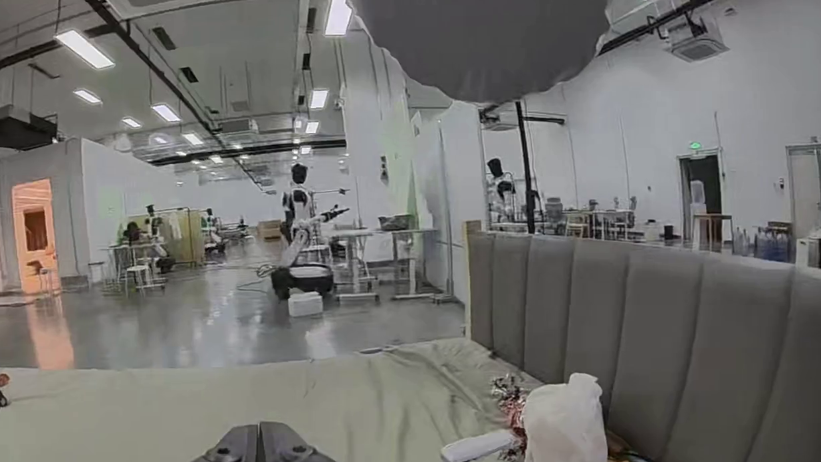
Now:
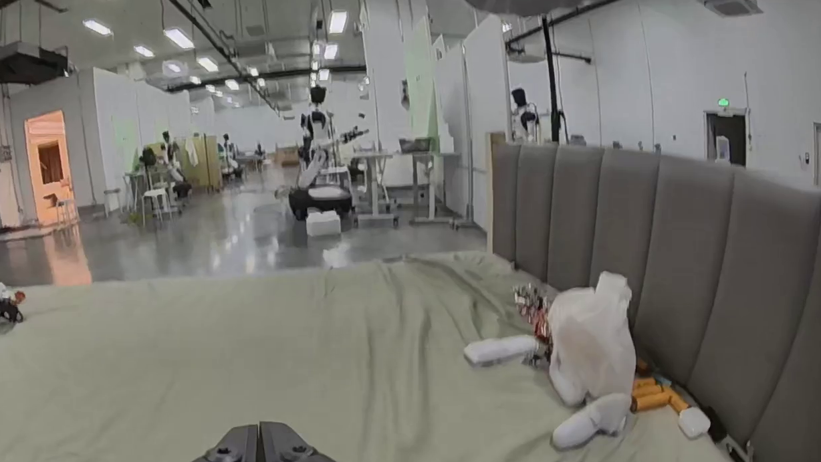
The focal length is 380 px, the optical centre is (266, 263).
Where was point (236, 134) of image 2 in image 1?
[219, 208]
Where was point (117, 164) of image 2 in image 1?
[101, 236]
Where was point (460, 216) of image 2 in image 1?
[440, 291]
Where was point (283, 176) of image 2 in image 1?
[265, 251]
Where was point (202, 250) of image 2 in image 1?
[184, 327]
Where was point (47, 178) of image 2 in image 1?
[32, 245]
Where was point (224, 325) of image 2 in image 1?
[207, 424]
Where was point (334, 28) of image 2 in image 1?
[315, 104]
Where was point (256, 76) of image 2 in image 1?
[239, 151]
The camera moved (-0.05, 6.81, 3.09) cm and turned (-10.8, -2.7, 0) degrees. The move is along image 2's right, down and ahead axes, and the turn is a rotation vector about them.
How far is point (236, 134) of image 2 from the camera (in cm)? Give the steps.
Same point in image 1: (219, 208)
Lens distortion: small
With the camera's turn undone = (219, 208) rotated by (10.8, 2.7, 0) degrees = (235, 132)
Parallax in y = 132 - 134 = -2 px, too small to triangulate
Depth: about 730.2 cm
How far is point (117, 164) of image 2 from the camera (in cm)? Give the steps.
Same point in image 1: (101, 236)
Lens distortion: too large to triangulate
Depth: about 693.4 cm
